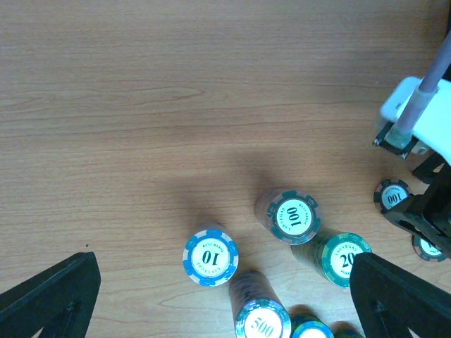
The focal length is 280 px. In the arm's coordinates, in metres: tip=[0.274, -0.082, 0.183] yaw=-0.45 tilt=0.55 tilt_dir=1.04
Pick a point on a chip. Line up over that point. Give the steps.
Chip: pixel (210, 253)
Where the gripper would land: (217, 234)
Offset right in the picture ≈ -0.006 m
Offset up in the picture ≈ -0.013 m
Picture right, in the arm's axes = (cos(yaw), sin(yaw)) = (cos(-0.45), sin(-0.45)) = (0.900, -0.435)
Picture up, in the arm's axes = (-sin(yaw), cos(yaw)) = (0.435, 0.900)
Move = offset right × picture right + offset up × picture up = -0.006 × (0.900, -0.435) + (-0.013) × (0.435, 0.900) = (-0.011, -0.009) m
New position = tip + move = (0.274, -0.082) + (-0.011, -0.009) = (0.263, -0.091) m
Length of the move = √((-0.011)² + (-0.009)²) = 0.014 m
Lined up before the move (within 0.02 m)? 0.014 < 0.02, so yes
